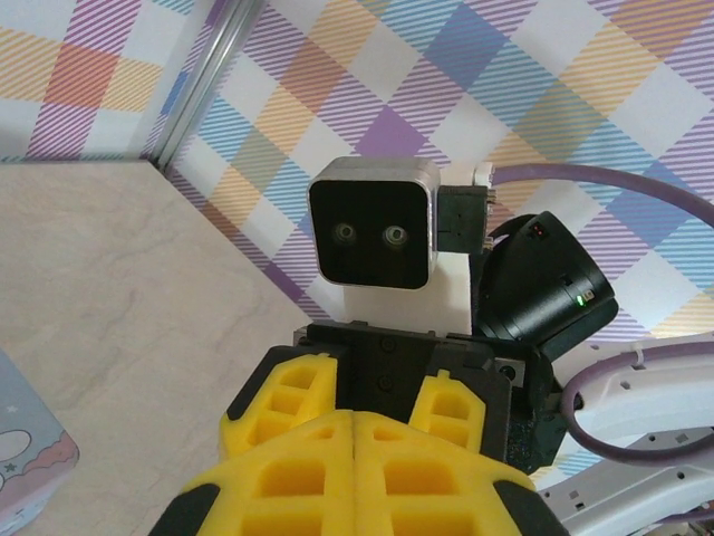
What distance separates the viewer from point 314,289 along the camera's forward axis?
82.0cm

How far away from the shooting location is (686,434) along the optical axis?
0.293 metres

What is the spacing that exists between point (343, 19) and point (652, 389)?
0.660 meters

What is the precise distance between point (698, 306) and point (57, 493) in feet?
2.625

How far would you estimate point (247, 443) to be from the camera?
0.117 meters

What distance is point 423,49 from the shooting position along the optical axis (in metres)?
0.662

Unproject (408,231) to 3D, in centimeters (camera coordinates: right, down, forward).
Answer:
(2.0, -1.3, 14.8)

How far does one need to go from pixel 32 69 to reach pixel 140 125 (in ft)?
0.723

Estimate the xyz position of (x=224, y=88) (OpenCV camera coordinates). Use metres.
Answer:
(-0.227, -0.326, 0.788)

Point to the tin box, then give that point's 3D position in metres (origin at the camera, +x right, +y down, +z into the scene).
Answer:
(28,470), at (-0.208, 0.130, 0.279)

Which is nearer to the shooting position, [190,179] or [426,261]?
[426,261]

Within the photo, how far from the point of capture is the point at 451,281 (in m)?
0.164

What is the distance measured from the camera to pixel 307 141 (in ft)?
2.492

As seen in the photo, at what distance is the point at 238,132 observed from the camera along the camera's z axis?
0.801 meters

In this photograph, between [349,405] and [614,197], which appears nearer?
[349,405]

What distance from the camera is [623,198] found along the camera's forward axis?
0.626 metres

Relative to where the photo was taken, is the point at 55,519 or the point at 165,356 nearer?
the point at 55,519

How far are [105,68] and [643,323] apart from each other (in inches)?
34.57
